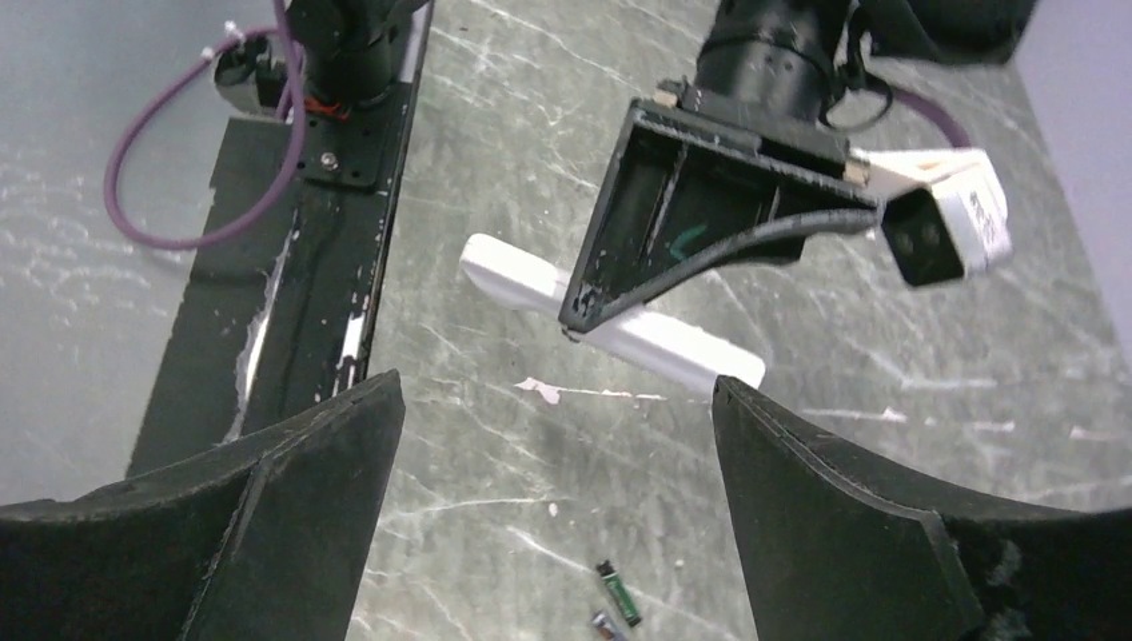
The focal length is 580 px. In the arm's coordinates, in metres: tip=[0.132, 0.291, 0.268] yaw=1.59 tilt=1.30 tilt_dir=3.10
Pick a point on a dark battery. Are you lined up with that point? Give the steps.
Dark battery: at (610, 577)
Going straight down, the gripper lands at: (477, 503)
Offset right in the picture ≈ 0.088 m
Offset up in the picture ≈ -0.044 m
Picture right, in the arm's axes = (cos(yaw), sin(yaw)) = (cos(1.59), sin(1.59)) = (-0.019, 1.000)
Picture up, in the arm's axes = (-sin(yaw), cos(yaw)) = (-1.000, -0.019)
Move = offset right × picture right + offset up × picture up = 0.088 × (-0.019, 1.000) + (-0.044) × (-1.000, -0.019) = (0.042, 0.089) m
Target = tip + move = (0.132, 0.291) + (0.042, 0.089) = (0.174, 0.380) m
Length of the move = √(0.042² + 0.089²) = 0.098 m
Lined up (within 0.02 m)? 0.098 ≥ 0.02, so no
